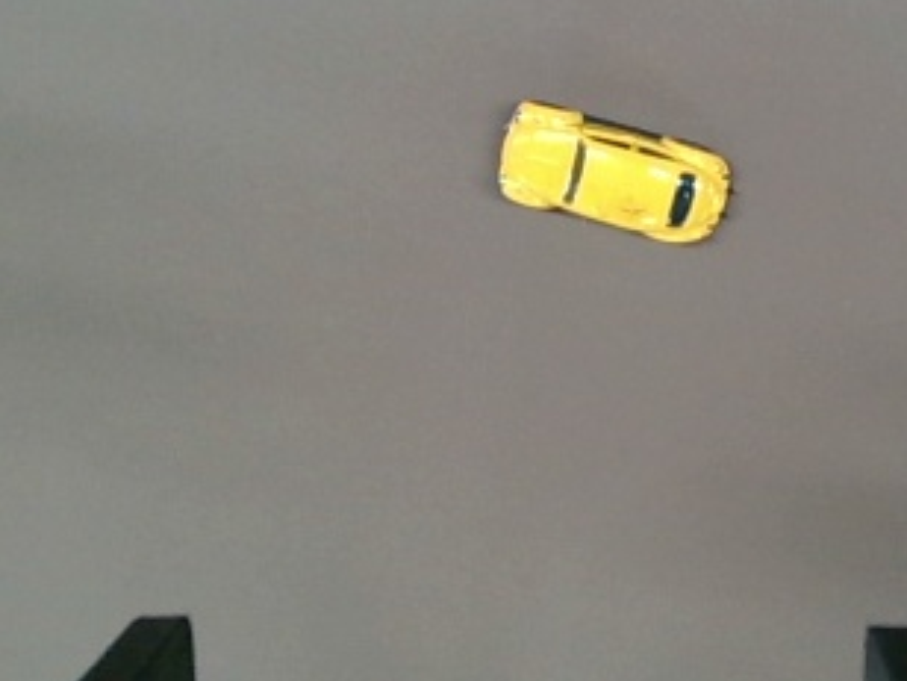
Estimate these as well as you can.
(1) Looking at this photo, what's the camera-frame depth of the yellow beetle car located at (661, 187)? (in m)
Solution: Approx. 0.523 meters
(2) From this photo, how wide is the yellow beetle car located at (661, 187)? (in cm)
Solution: Approx. 4.5 centimeters
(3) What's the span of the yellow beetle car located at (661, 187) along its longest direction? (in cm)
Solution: Approx. 10.5 centimeters
